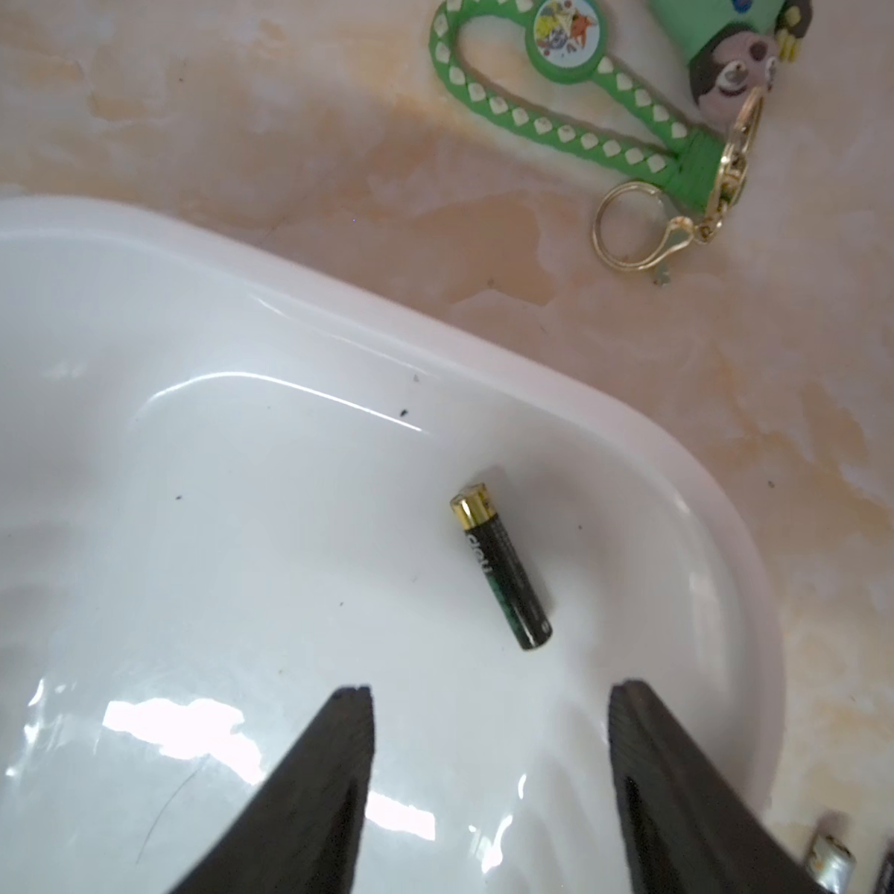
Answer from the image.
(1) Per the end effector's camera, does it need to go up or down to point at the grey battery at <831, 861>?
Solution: Down
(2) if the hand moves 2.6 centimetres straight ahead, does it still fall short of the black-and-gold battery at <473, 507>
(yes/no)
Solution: Yes
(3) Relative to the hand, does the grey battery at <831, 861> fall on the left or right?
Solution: Right
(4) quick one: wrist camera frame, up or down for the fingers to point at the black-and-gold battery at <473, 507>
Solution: Up
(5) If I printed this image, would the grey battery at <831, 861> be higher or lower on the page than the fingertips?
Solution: Lower
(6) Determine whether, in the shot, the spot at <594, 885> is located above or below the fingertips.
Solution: Below
